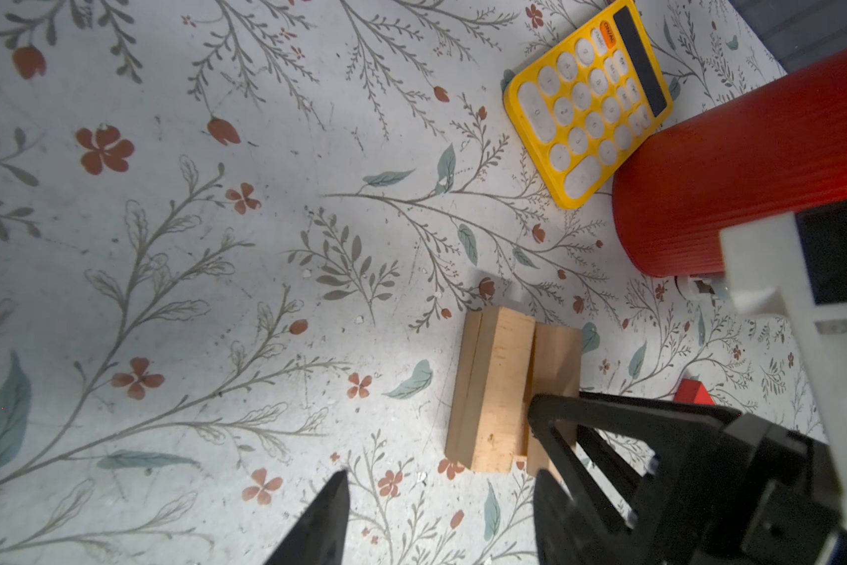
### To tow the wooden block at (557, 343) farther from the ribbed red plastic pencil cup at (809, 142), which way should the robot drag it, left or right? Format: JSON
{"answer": "left"}

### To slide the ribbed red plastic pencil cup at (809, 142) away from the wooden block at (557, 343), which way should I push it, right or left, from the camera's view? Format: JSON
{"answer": "right"}

